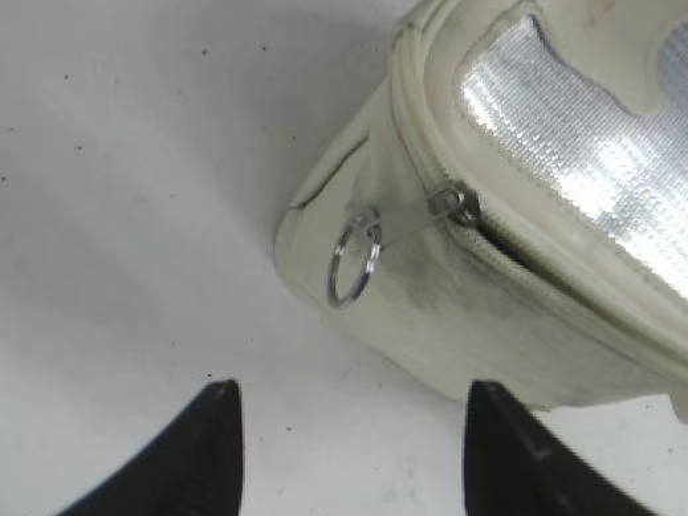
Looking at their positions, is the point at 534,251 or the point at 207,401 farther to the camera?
the point at 534,251

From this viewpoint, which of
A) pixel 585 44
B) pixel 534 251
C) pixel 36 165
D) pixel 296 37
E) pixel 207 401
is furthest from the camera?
pixel 296 37

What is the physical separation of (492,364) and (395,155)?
0.09m

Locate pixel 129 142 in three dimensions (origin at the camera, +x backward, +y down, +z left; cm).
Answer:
(-27.5, -4.9, 9.0)

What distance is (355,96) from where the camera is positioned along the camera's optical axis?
322mm

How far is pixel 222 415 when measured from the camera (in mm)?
101

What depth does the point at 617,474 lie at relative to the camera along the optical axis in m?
0.33

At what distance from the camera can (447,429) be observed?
296 millimetres

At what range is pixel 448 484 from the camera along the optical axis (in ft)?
0.95

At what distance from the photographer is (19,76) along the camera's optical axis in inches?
10.42

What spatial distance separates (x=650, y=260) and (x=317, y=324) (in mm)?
143

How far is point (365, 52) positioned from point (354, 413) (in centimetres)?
17.8

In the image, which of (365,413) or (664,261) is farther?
(365,413)

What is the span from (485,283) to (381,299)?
0.182 feet

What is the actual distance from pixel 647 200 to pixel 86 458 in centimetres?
21.0

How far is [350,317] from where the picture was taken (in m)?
0.26

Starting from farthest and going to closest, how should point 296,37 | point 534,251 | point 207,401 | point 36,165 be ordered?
point 296,37 > point 36,165 > point 534,251 > point 207,401

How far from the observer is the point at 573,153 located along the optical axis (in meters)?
0.19

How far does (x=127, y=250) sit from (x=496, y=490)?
0.664 feet

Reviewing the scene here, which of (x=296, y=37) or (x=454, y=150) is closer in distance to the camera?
(x=454, y=150)

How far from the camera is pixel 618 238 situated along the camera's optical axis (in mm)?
183

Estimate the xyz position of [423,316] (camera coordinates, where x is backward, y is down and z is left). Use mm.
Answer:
(-218, 19, -27)

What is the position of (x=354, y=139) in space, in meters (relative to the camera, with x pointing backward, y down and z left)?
(-0.217, -0.039, -0.004)
